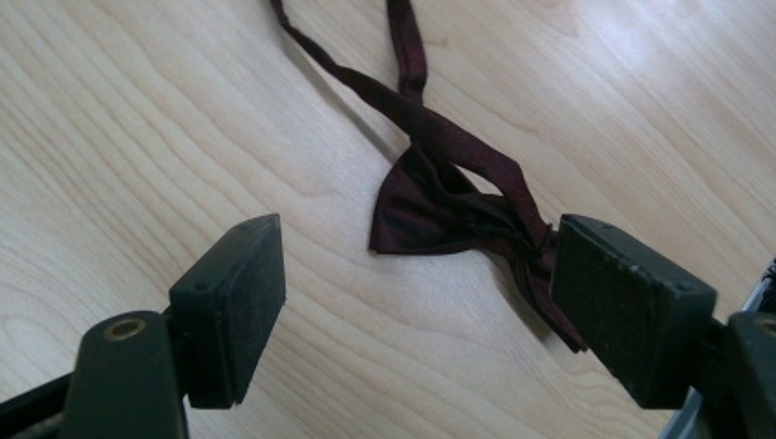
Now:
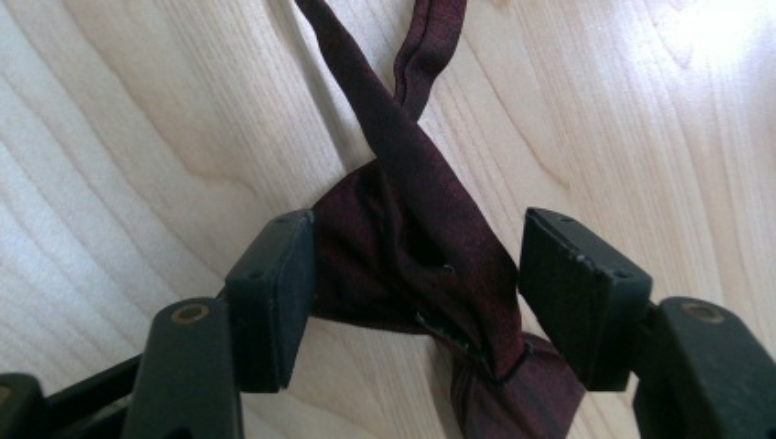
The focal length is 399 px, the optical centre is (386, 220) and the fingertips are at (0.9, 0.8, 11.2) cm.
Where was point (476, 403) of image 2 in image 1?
[536, 290]
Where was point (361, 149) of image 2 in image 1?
[396, 147]
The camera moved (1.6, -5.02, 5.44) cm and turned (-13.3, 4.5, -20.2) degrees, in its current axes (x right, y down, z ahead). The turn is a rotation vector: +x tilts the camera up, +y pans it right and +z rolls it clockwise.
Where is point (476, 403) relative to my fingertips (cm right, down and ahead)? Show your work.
In image 1: (536, 290)
Lens distortion: small
With the camera's turn undone = (536, 290) rotated by (13.3, -4.5, 20.2) degrees = (483, 238)
Disparity in y = 238 - 403 = -165 px
Pixels from centre = 238 - 220 = 18 px
Depth = (focal length * move down - pixels from centre * move ahead) / disparity = (399 * (-5.02) - 18 * 5.44) / (-165) = (-2002.98 - 97.92) / (-165) = -2100.9 / (-165) = 12.7 cm
Right of the camera = (x - centre x) * depth / focal length = (476 - 386) * 12.7 / 399 = 2.9 cm
Down from the camera = (y - centre y) * depth / focal length = (403 - 220) * 12.7 / 399 = 5.8 cm
From the fingertips = (right, down, depth) - fingertips = (2.9, 5.8, 12.7) - (0.9, 0.8, 11.2) = (2.0, 5.0, 1.5) cm
Between the fingers? no
